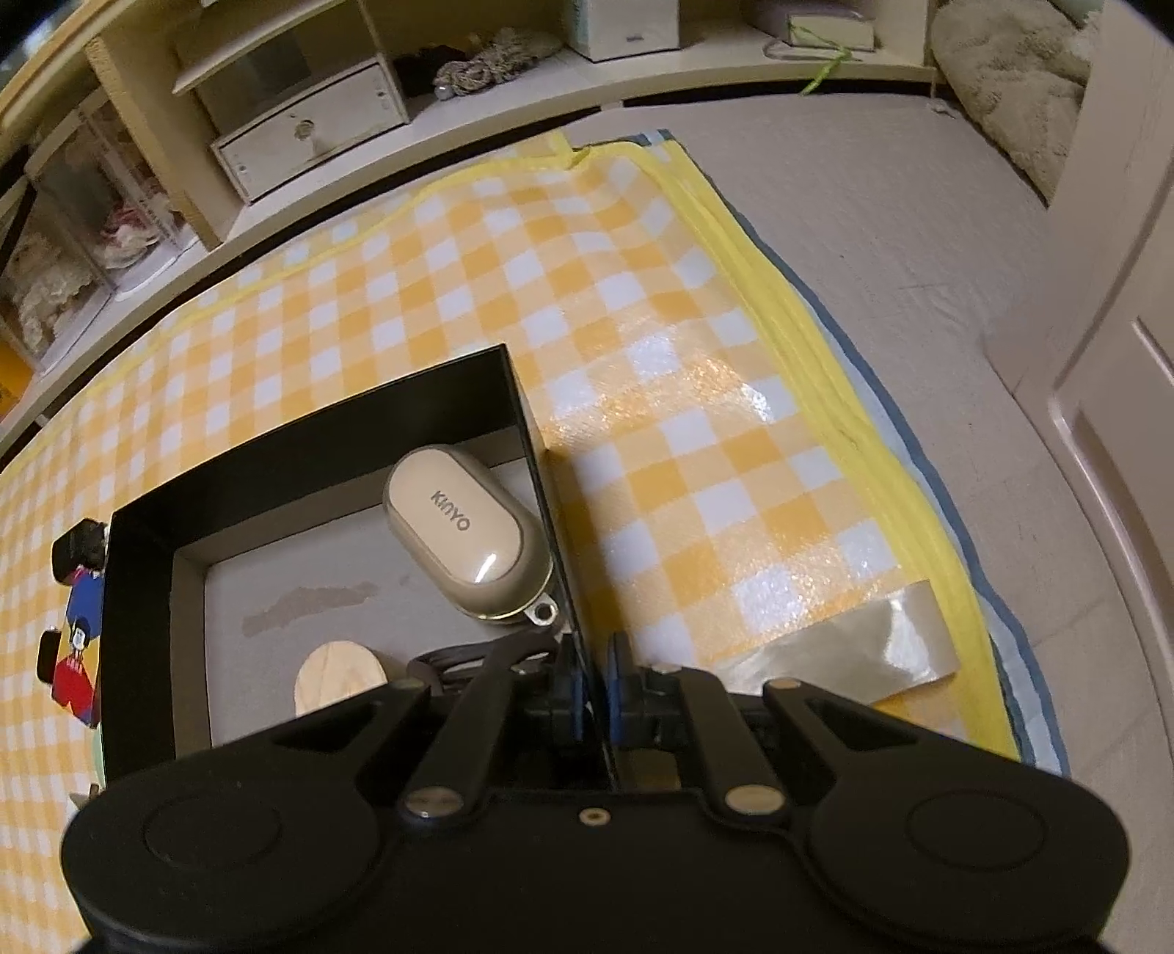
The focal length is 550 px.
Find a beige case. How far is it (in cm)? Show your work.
Pixel: (483, 548)
Opposite edges: (426, 572), (505, 492)
Size in the image = √((505 - 426)² + (572 - 492)²) = 112 px
Real size ≈ 3.8 cm
Depth = focal length · real size / size in the image = 550 · 3.8 / 112 = 18.7 cm
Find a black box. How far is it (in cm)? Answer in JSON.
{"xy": [320, 468], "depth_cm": 19.4}
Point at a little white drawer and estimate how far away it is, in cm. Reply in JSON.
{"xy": [352, 107], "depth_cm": 33.8}
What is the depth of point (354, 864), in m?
0.042
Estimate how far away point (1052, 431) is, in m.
0.210
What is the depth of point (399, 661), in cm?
19.5
